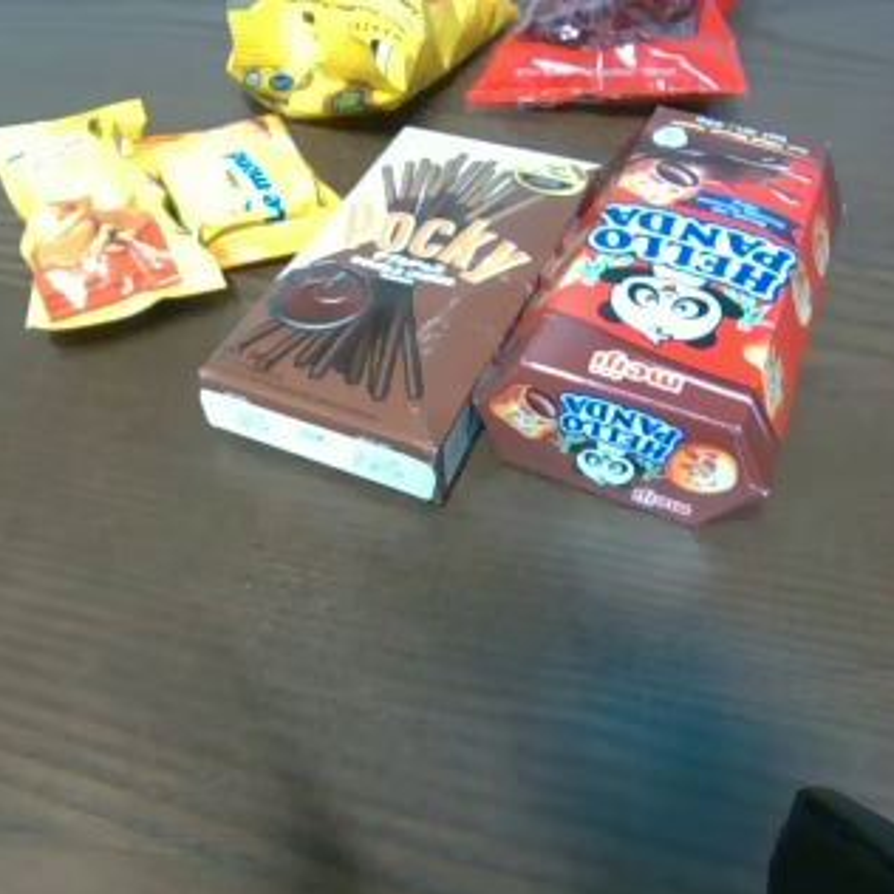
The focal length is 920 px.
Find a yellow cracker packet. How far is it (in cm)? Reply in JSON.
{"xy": [332, 57], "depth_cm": 35.6}
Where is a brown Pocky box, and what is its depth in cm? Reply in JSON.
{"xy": [340, 377], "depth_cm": 26.2}
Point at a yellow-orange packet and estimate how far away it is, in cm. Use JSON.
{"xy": [233, 171], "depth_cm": 32.9}
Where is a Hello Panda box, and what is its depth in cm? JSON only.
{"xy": [635, 397], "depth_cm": 23.4}
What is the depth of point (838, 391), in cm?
28.7
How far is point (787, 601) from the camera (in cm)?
24.1
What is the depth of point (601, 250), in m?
0.265
